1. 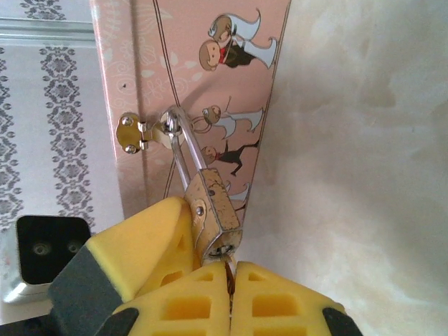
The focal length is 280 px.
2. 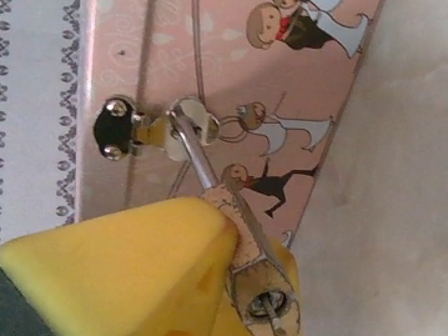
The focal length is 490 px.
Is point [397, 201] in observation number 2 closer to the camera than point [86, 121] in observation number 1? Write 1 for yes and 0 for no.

1

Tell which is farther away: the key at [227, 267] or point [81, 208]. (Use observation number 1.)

point [81, 208]

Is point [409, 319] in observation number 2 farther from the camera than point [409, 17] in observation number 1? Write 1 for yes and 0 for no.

1

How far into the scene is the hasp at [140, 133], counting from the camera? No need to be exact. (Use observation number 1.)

14cm

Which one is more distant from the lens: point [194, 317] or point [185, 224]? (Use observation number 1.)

point [185, 224]

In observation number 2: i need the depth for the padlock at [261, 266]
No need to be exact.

10cm

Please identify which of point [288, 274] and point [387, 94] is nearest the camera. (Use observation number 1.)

point [387, 94]

